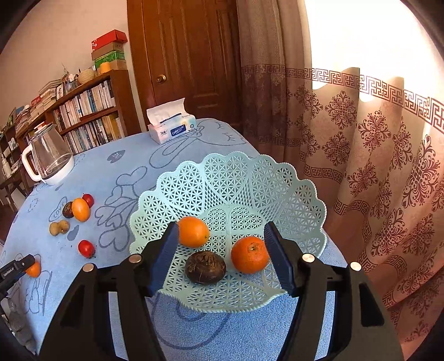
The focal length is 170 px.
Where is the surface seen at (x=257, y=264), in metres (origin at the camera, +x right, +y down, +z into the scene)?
(0.036, 0.080, 0.148)

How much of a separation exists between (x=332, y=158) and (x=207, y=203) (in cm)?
59.8

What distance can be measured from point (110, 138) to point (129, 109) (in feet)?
0.878

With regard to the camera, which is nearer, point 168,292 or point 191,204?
point 168,292

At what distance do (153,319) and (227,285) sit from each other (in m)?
0.089

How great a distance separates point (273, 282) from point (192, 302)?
0.073m

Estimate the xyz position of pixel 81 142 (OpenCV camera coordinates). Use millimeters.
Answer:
(-1158, -325, 1054)

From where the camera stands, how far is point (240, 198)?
0.828ft

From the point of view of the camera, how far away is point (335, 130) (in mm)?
524

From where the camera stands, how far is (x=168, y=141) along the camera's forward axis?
1.511ft

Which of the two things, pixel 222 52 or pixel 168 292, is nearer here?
pixel 168 292

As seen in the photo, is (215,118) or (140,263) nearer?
(140,263)

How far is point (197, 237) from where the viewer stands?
7.14 inches

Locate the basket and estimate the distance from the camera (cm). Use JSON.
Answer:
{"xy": [300, 194], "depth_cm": 19.5}

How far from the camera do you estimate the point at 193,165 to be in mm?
255

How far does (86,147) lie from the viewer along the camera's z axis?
108.6 centimetres

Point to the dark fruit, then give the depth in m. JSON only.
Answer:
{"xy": [205, 267], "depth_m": 0.146}

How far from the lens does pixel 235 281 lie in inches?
6.00

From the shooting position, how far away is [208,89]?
1127mm
